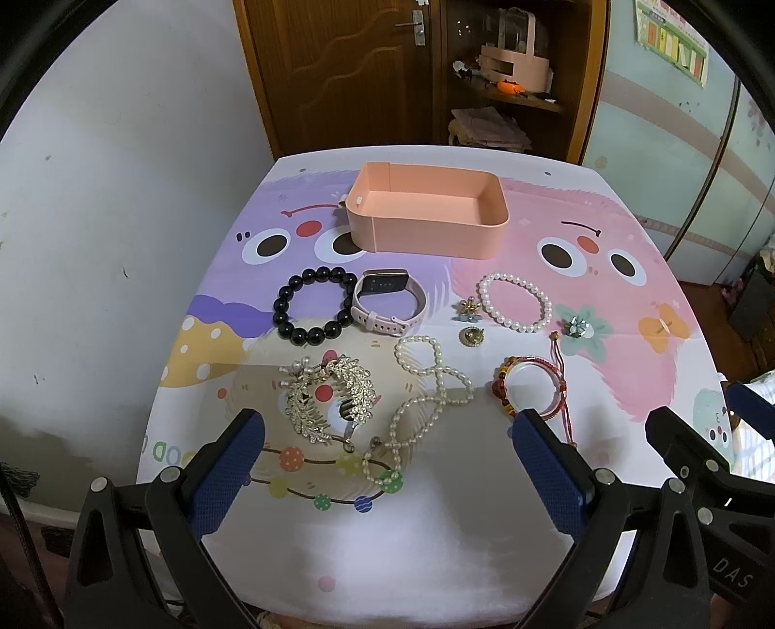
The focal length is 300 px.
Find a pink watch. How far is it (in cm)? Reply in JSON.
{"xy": [380, 280], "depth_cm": 27.0}
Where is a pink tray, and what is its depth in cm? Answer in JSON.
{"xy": [434, 210], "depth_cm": 35.6}
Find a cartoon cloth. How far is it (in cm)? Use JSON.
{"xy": [456, 542], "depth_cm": 16.4}
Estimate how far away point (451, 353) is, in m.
0.248
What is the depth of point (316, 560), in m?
0.161
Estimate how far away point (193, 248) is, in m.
0.844
